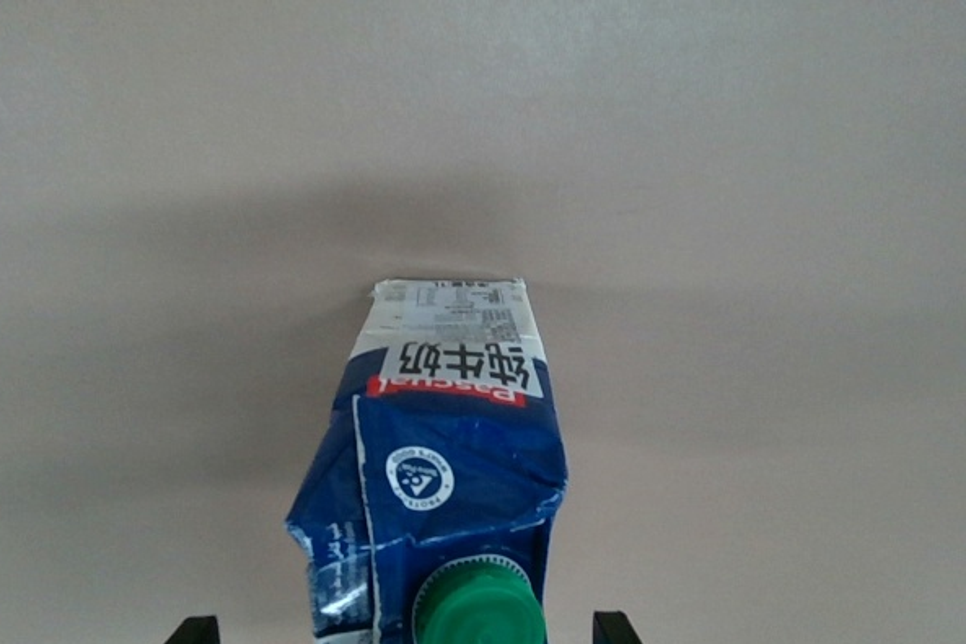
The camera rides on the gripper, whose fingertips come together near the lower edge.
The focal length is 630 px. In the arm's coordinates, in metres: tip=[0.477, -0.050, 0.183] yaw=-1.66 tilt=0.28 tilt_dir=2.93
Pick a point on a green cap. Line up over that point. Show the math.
Green cap: pixel (479, 626)
Where the gripper would land: (407, 623)
Offset right in the picture ~ 0.019 m
Offset up in the picture ~ 0.012 m
Picture right, in the arm's axes = (cos(yaw), sin(yaw)) = (cos(-1.66), sin(-1.66)) = (-0.089, -0.996)
Picture up, in the arm's axes = (-sin(yaw), cos(yaw)) = (0.996, -0.089)
Move = offset right * picture right + offset up * picture up = 0.019 * (-0.089, -0.996) + 0.012 * (0.996, -0.089) = (0.010, -0.020) m
Target = tip + move = (0.477, -0.050) + (0.010, -0.020) = (0.487, -0.070) m
Distance to move = sqrt(0.010**2 + (-0.020)**2) = 0.022 m
Lined up to begin with (within 0.02 m)? 0.022 >= 0.02, so no
